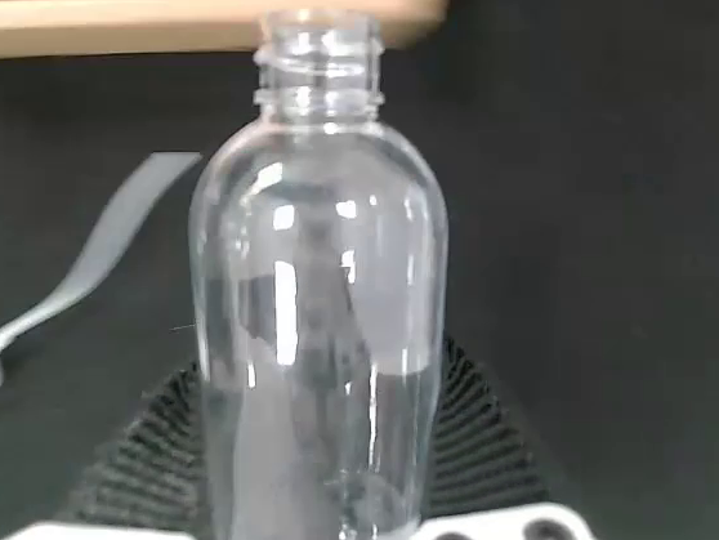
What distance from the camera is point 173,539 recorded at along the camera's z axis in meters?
0.079

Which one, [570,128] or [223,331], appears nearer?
[223,331]

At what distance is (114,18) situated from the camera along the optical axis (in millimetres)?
144

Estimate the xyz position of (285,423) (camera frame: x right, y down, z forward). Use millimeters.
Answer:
(-14, 28, 108)

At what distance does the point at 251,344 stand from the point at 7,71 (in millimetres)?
151

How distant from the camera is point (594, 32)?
0.216 meters

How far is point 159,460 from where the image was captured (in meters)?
0.095

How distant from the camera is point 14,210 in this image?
0.202 metres

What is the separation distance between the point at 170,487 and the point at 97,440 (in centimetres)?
15.4

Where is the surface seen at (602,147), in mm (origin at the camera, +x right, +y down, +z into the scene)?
(93, -47, 227)

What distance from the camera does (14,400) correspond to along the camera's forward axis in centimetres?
21.5

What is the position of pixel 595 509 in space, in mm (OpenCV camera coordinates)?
(105, 107, 265)

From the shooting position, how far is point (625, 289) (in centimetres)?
24.2

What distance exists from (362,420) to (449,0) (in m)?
0.159

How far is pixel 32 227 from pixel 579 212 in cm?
20.2

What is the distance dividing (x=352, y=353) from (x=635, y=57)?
179 millimetres

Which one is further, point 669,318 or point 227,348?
point 669,318

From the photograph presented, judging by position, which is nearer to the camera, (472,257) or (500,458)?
(500,458)

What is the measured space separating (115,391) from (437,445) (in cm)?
16.3

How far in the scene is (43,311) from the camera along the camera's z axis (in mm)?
210

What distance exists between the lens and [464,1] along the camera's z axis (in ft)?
0.681
